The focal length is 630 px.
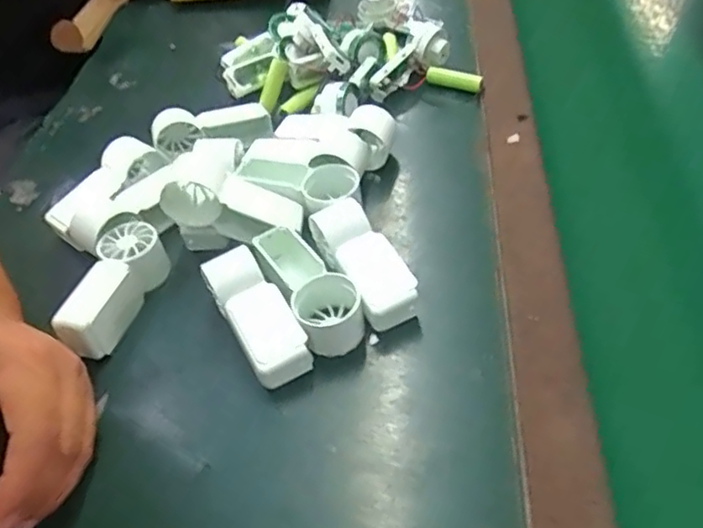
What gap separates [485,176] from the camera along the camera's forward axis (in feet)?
1.612

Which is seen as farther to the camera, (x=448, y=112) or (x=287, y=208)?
(x=448, y=112)

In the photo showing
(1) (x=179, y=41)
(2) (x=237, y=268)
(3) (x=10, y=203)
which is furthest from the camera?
(1) (x=179, y=41)

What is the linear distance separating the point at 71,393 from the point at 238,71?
319 mm

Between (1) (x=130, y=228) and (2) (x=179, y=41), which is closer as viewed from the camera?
(1) (x=130, y=228)

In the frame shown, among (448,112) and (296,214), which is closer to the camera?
(296,214)

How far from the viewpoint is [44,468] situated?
0.307 meters

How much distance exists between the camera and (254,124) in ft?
1.702

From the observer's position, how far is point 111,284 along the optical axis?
0.409m

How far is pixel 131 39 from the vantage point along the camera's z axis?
28.05 inches

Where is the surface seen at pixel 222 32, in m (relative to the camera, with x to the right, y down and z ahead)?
(-0.139, -0.248, 0.679)

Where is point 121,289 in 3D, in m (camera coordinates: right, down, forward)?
(-0.149, 0.017, 0.412)

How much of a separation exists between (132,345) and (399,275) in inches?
6.96

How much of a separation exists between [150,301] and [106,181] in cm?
10.4

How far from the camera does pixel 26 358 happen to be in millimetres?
315

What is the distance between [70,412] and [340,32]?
1.357ft

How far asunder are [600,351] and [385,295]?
0.156 m

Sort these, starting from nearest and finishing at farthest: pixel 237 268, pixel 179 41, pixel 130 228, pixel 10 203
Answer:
pixel 237 268
pixel 130 228
pixel 10 203
pixel 179 41

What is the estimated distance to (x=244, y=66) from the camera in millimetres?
546

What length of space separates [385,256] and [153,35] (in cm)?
45.3

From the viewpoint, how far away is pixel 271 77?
21.37 inches

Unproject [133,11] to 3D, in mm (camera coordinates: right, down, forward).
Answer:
(-247, -287, 723)

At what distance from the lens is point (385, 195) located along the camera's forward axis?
484mm
